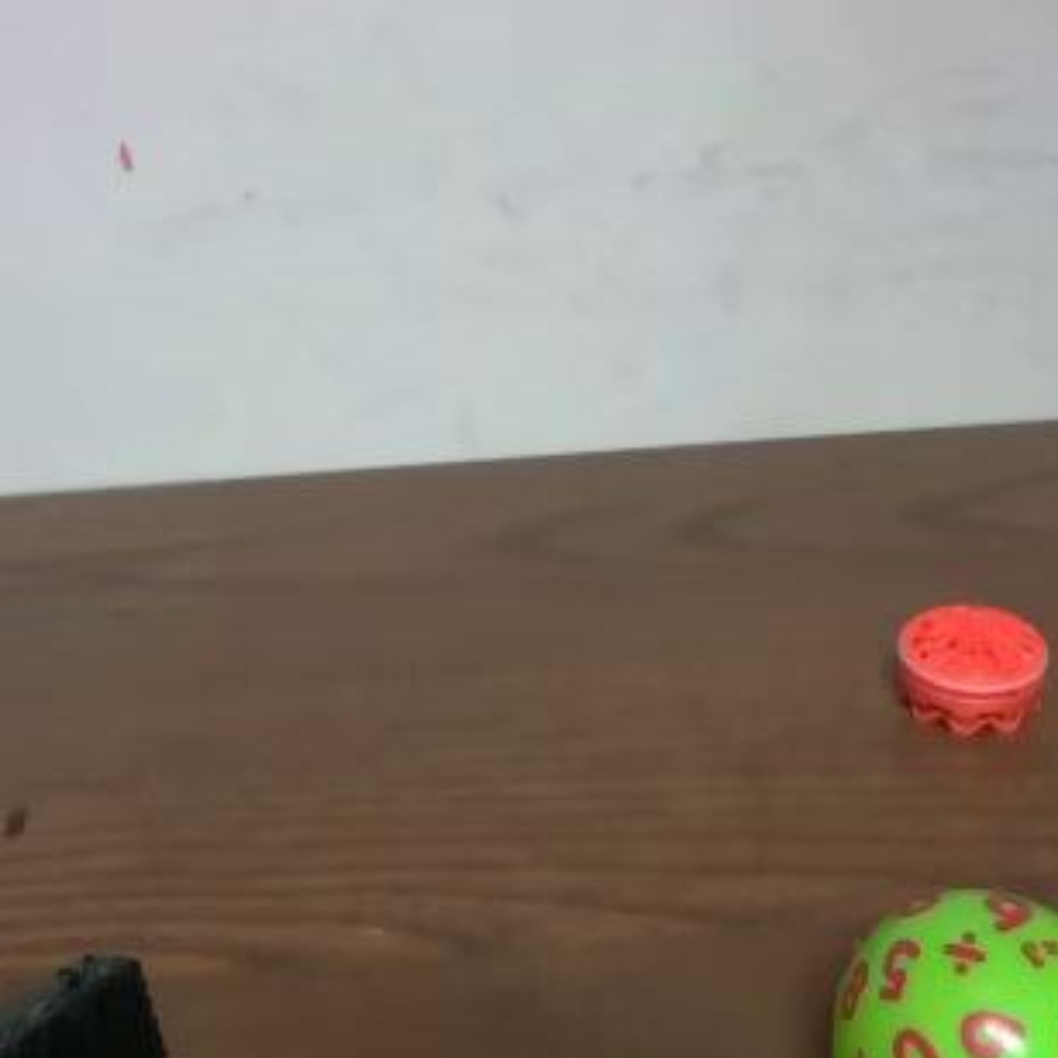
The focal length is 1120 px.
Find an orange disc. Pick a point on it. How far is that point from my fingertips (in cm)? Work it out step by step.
Where the fingertips would meet: at (657, 1019), depth: about 9.5 cm
Orange disc: at (970, 649), depth: about 39.2 cm
Forward = object depth - fingertip depth = 39.2 - 9.5 = 29.7 cm
Right of the fingertips: about 10.6 cm
Down from the fingertips: about -2.4 cm
Straight-line distance = sqrt(forward^2 + right^2 + down^2) = sqrt(29.7^2 + 10.6^2 + (-2.4)^2) = 31.6 cm
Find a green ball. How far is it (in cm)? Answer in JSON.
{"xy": [990, 1049], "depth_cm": 21.3}
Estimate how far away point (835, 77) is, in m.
0.52
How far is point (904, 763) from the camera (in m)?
0.38
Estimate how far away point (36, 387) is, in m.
0.57
